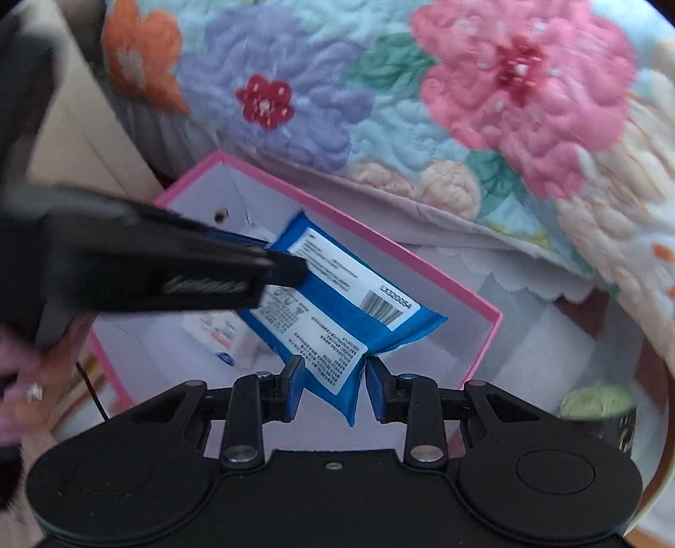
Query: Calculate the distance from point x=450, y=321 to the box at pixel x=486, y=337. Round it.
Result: about 5 centimetres
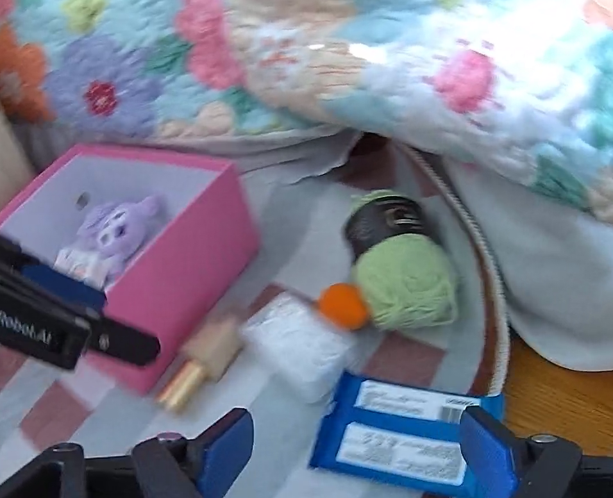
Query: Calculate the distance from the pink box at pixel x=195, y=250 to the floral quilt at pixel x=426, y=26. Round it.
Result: about 26 centimetres
